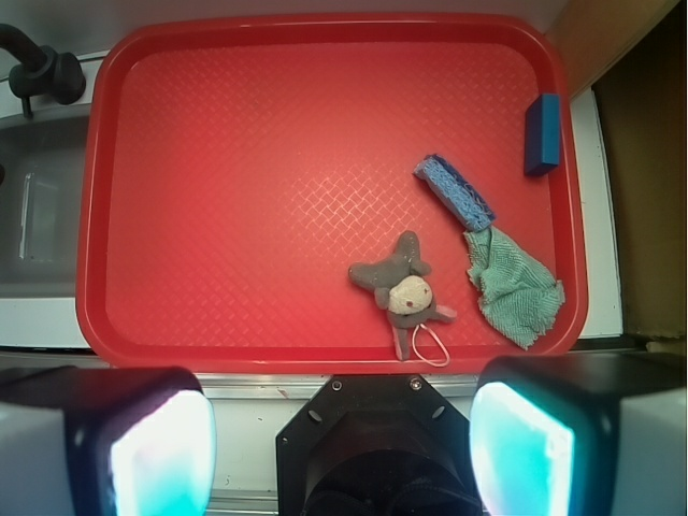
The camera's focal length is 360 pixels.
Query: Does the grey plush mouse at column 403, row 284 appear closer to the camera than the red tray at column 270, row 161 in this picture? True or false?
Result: True
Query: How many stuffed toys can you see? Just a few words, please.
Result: one
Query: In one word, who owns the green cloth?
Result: Unknown
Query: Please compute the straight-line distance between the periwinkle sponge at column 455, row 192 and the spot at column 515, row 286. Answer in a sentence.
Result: A straight line from the periwinkle sponge at column 455, row 192 to the spot at column 515, row 286 would be 0.088m long.
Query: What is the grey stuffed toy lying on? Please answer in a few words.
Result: a red tray
